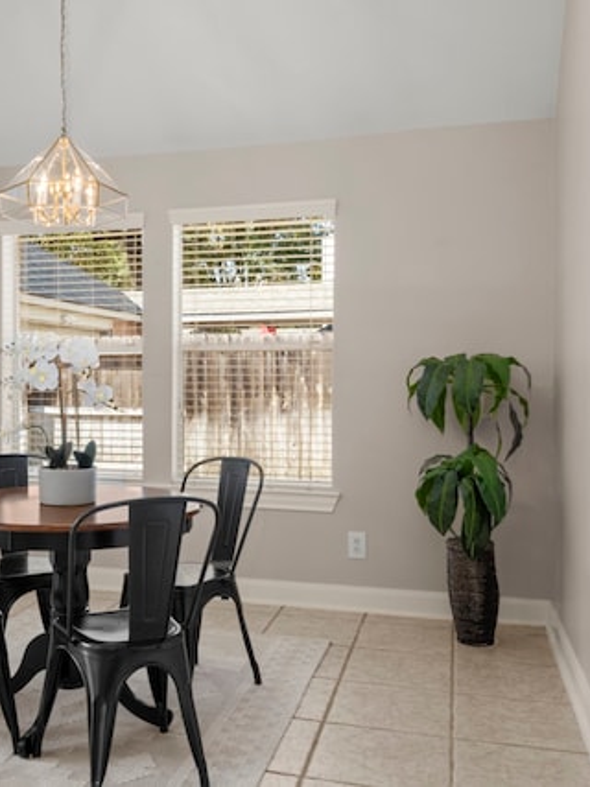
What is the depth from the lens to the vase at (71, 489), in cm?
325.0
